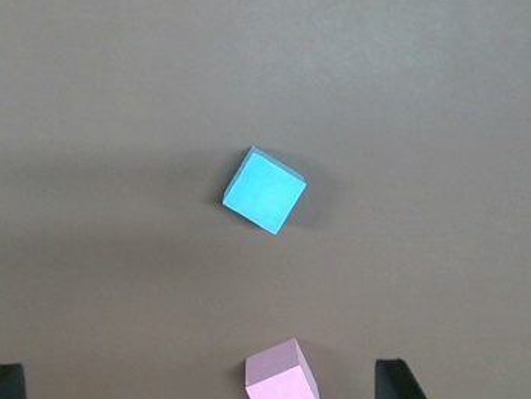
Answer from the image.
[request] Quick check: the teal-blue foam cube near (263, 192) wider than 1 inch?
[reply] Yes.
